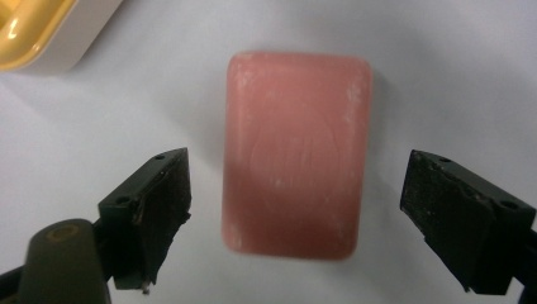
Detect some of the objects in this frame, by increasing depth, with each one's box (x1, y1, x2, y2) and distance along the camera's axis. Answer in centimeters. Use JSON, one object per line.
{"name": "yellow and white container", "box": [0, 0, 123, 75], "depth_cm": 9.3}
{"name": "pink soap bar", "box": [222, 52, 372, 260], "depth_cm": 10.0}

